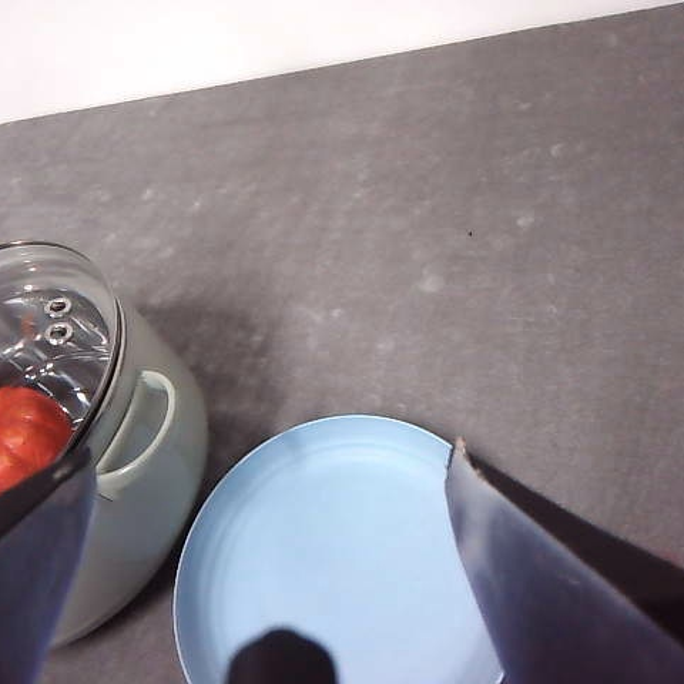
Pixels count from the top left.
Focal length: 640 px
Q: What's the left/right, up/down, in/out move that gets the jaws onto the plate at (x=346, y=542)? Measure in centimeters.
A: right: 4.6cm; down: 18.4cm; forward: 20.5cm
Q: does the tool need to go right to center on the orange-red pumpkin
Answer yes or no.
A: no
Q: Would the gripper still be short of the orange-red pumpkin after advancing 30cm in the direction it points? Answer yes or no.
A: no
